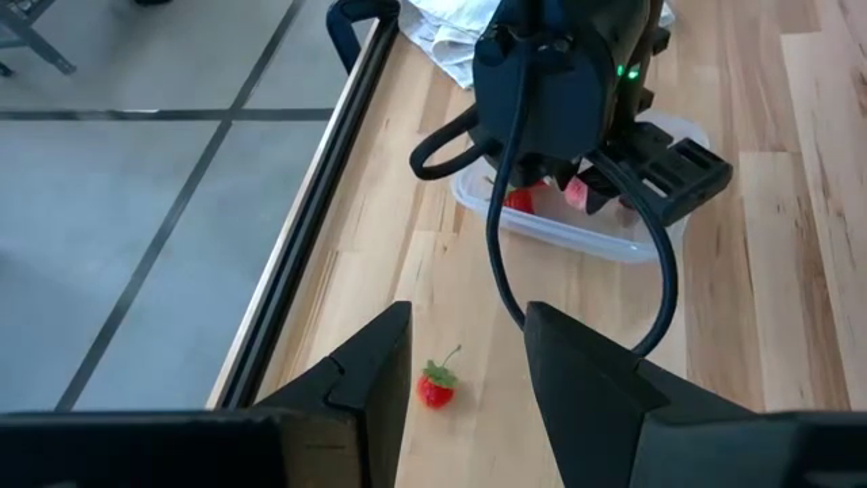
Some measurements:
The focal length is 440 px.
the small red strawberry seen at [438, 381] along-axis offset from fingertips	17.0 cm
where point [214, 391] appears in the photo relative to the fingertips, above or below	below
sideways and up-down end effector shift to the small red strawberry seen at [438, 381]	left 1.0 cm, down 14.4 cm
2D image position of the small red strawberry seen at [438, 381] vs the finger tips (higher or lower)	lower
